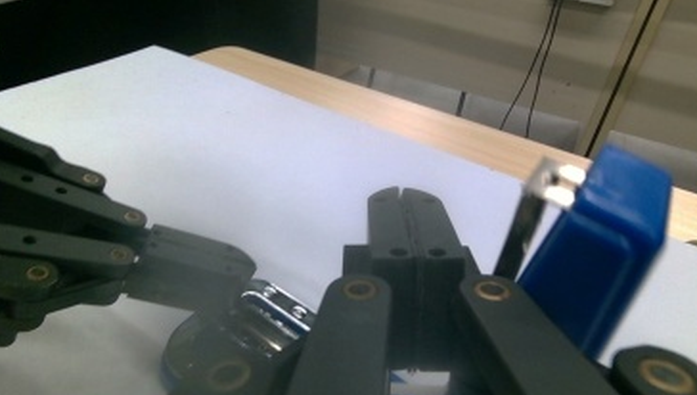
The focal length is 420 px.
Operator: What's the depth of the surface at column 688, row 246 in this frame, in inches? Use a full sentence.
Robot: The estimated depth of the surface at column 688, row 246 from the camera is 9.3 inches.
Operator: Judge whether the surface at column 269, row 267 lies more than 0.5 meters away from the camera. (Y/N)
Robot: N
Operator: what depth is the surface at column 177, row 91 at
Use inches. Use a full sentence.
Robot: Seen from the camera, the surface at column 177, row 91 lies at a depth of 15.1 inches.
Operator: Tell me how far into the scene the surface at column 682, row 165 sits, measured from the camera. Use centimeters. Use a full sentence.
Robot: The surface at column 682, row 165 has a depth from the camera of 117.2 centimeters.
